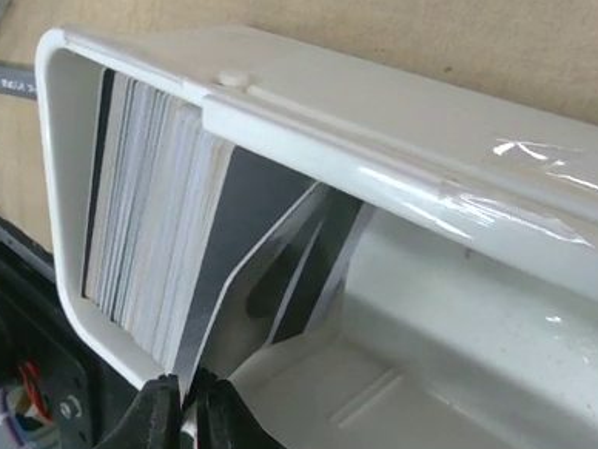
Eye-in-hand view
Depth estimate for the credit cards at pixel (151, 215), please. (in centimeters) About 16.9 centimeters.
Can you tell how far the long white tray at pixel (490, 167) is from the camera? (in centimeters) About 11.2 centimeters.
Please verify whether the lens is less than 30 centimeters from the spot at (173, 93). Yes.
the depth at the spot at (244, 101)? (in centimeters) About 12.7 centimeters.
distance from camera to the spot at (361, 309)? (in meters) About 0.199 meters.
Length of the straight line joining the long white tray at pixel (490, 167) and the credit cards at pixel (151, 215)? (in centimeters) About 8.9 centimeters.
